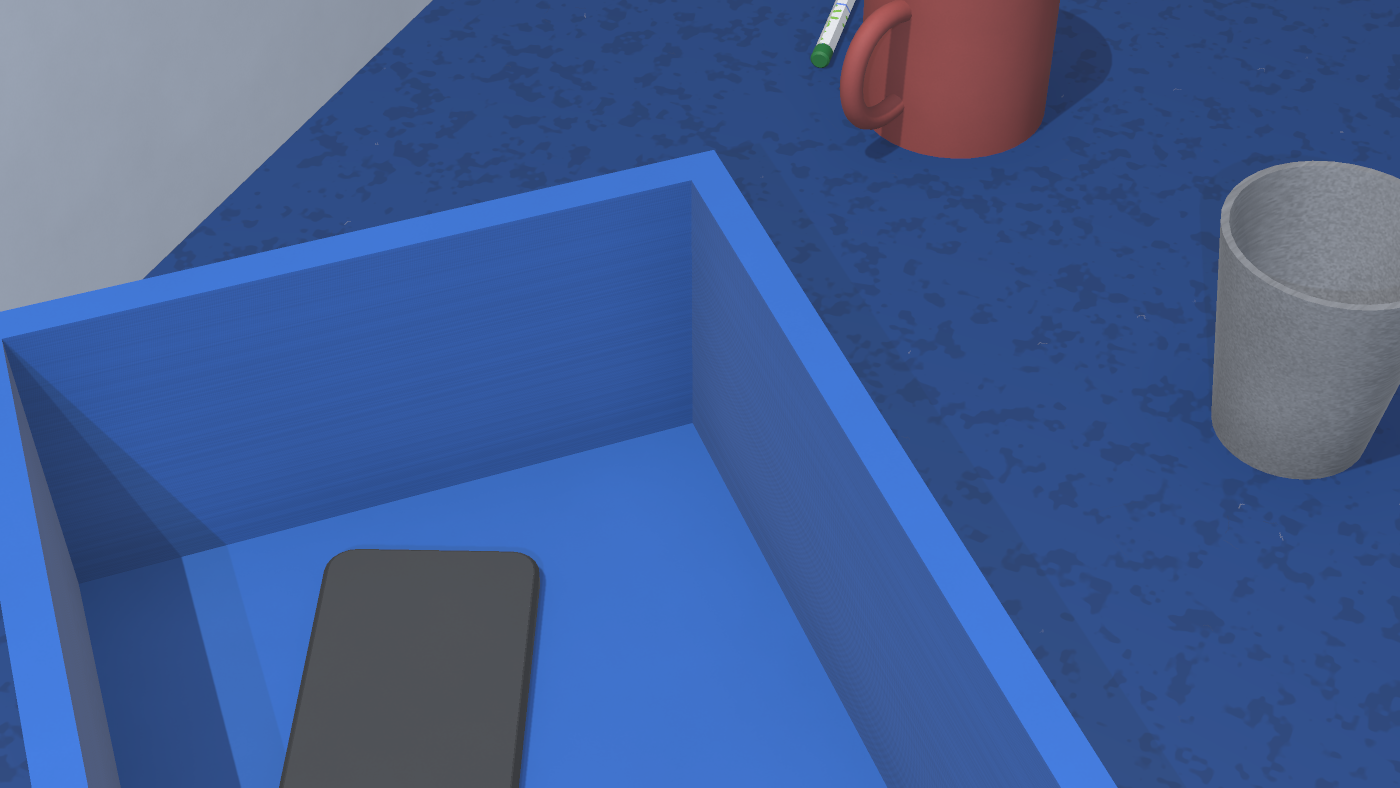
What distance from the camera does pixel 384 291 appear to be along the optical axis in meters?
0.695

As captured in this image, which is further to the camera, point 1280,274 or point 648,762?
point 1280,274

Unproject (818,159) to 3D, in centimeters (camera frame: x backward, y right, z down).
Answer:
(-91.8, 5.3, -10.5)

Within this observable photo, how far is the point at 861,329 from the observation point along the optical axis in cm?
83.5

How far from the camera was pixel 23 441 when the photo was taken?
2.062 feet

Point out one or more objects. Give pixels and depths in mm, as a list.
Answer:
- mug (950,73): 888 mm

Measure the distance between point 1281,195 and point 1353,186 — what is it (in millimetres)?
26

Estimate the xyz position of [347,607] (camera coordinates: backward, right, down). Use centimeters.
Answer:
(-71.4, -12.2, 7.4)

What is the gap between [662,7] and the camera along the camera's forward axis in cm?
100.8

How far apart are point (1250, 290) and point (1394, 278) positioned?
7.9cm

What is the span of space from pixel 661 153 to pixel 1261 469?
0.995 feet

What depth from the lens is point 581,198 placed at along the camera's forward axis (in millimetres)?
704

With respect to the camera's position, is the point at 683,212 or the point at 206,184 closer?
the point at 683,212

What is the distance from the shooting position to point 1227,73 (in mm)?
966

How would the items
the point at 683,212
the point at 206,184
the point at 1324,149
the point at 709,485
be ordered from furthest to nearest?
the point at 206,184 > the point at 1324,149 > the point at 709,485 > the point at 683,212

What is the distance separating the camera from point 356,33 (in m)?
1.108

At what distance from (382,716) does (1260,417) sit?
0.335 m

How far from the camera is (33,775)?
20.86 inches
